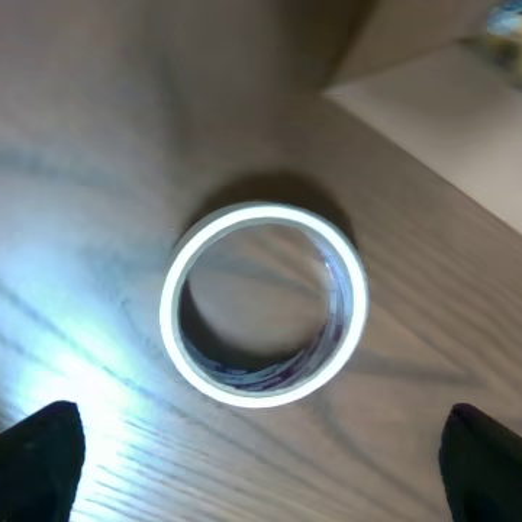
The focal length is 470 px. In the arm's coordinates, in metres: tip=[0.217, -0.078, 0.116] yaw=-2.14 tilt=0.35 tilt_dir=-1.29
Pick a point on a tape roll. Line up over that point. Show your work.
Tape roll: at (276, 384)
Going straight down, the gripper lands at: (192, 280)
Error right in the picture ≈ 0.035 m
Error up in the picture ≈ -0.046 m
Picture right, in the arm's axes = (cos(yaw), sin(yaw)) = (cos(-2.14), sin(-2.14)) = (-0.539, -0.842)
Picture up, in the arm's axes = (-sin(yaw), cos(yaw)) = (0.842, -0.539)
Move = error right × picture right + error up × picture up = 0.035 × (-0.539, -0.842) + (-0.046) × (0.842, -0.539) = (-0.058, -0.005) m
New position = tip + move = (0.217, -0.078) + (-0.058, -0.005) = (0.159, -0.083) m
Distance to move = √((-0.058)² + (-0.005)²) = 0.058 m
Lined up to begin with (within 0.02 m)? 0.058 ≥ 0.02, so no
